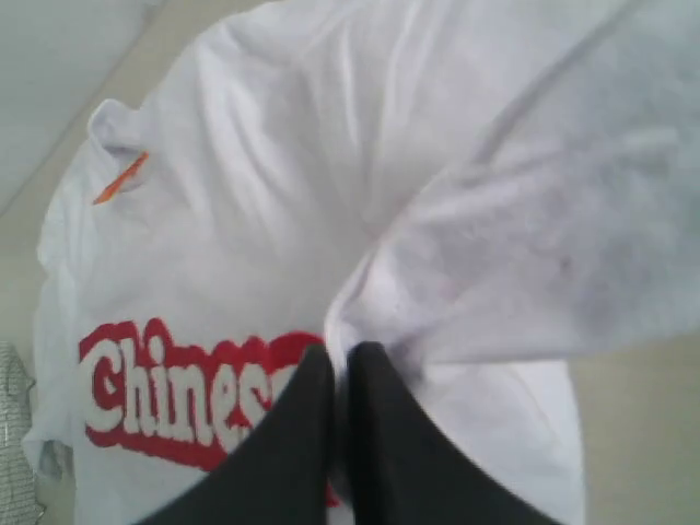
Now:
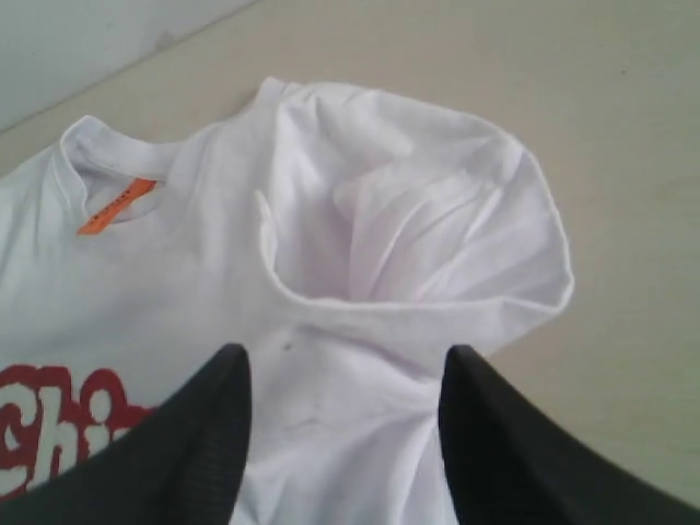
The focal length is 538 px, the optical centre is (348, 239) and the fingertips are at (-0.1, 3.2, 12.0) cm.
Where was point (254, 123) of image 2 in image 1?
[183, 72]
